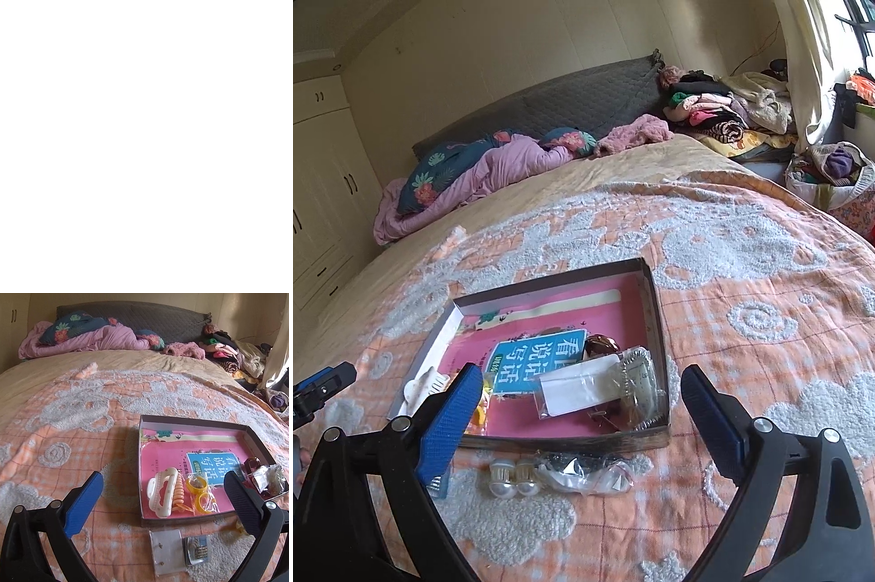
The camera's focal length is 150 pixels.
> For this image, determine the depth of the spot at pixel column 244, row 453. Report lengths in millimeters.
315 mm.
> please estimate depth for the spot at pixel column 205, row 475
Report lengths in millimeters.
252 mm.
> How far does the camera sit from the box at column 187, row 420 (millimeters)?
346 mm.
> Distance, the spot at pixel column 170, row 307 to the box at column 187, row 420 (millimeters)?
2030 mm.
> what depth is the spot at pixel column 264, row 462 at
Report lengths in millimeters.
279 mm.
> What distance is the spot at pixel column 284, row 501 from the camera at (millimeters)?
205 mm.
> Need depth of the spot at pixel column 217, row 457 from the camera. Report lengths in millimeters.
299 mm.
